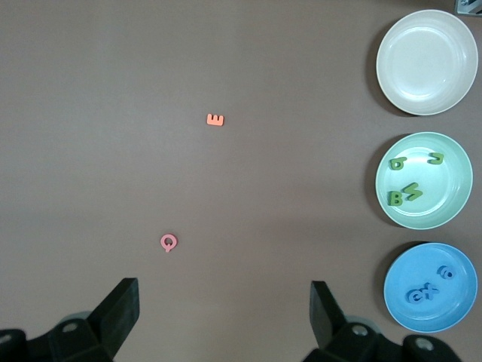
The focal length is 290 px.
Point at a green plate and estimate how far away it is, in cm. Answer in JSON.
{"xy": [424, 173], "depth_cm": 60.3}
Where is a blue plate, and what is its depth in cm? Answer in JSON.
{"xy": [431, 282], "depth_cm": 62.6}
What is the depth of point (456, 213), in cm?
59.3
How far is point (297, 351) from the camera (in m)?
0.644
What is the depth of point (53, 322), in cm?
63.1
